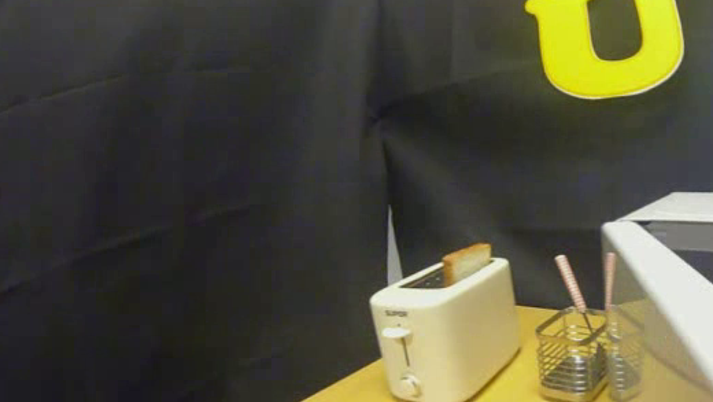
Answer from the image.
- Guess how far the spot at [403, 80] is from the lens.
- approximately 105.9 cm
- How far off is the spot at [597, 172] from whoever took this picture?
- approximately 69.3 cm
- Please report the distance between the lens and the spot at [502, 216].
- approximately 85.5 cm
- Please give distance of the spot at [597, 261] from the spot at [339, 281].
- approximately 56.4 cm
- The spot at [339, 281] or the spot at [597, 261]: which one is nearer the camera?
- the spot at [597, 261]
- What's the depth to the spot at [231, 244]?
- approximately 90.9 cm
